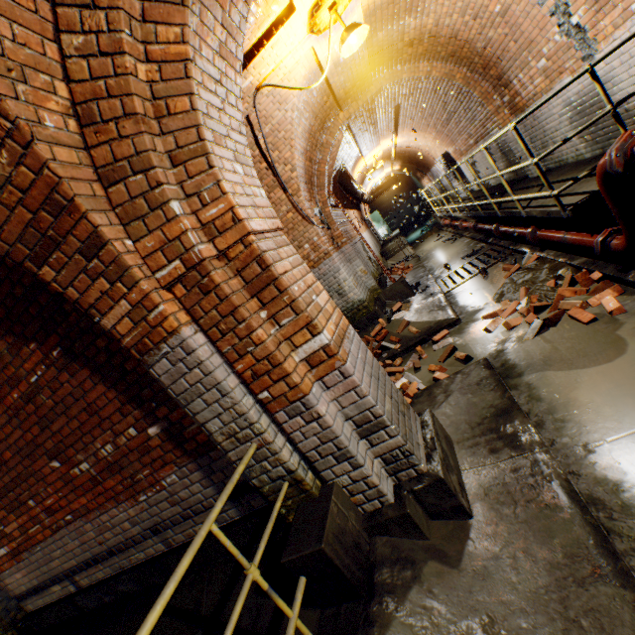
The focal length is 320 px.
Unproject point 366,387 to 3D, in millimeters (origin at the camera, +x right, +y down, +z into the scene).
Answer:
(351, 500, 2268)

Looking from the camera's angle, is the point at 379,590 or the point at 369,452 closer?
the point at 379,590

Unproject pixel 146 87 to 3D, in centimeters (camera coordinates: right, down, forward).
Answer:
(-101, -136, 188)

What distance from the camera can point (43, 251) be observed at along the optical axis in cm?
200

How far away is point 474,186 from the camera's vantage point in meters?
12.2

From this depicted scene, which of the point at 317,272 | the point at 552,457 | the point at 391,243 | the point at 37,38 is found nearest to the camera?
the point at 37,38

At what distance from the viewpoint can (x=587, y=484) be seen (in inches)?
84.0

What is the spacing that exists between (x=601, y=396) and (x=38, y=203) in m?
4.26

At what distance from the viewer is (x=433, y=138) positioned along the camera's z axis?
12.2 m

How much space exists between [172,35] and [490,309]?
17.3ft

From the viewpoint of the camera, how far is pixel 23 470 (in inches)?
129

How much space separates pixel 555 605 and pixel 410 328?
484cm

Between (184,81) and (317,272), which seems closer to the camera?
(184,81)

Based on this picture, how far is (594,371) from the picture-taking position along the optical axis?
2877 millimetres

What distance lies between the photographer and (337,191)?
1120cm

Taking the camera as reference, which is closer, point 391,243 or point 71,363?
point 71,363

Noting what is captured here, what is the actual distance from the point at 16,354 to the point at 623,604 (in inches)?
173

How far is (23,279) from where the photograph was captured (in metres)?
2.52

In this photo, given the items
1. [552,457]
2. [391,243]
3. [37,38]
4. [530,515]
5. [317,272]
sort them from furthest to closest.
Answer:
[391,243]
[317,272]
[552,457]
[530,515]
[37,38]

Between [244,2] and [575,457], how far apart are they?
400cm

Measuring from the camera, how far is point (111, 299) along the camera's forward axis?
2.09 m

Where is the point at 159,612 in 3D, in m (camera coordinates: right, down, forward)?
(-0.65, 1.22, 1.31)

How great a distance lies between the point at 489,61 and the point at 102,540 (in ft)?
30.5
